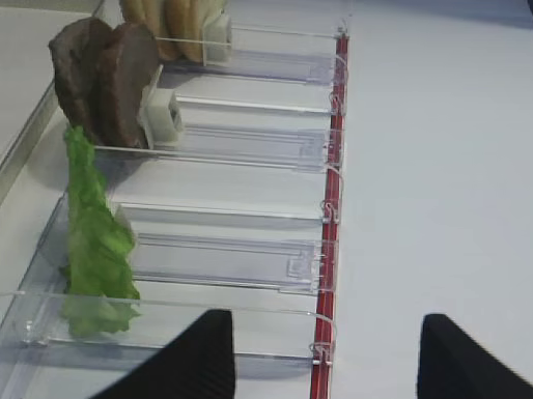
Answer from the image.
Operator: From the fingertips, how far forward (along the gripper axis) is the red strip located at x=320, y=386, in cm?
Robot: Looks like 13.3 cm.
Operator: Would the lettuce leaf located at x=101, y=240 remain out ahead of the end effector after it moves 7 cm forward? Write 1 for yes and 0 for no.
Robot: 1
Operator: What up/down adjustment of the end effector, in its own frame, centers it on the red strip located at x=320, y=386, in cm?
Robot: The up/down move of the end effector in its own frame that lines it up with the red strip located at x=320, y=386 is 12.0 cm down.
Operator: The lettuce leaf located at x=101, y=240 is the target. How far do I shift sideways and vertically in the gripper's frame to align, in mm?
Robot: Move 113 mm to the left and 27 mm down.
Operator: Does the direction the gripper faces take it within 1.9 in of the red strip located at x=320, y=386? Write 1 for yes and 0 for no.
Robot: 0
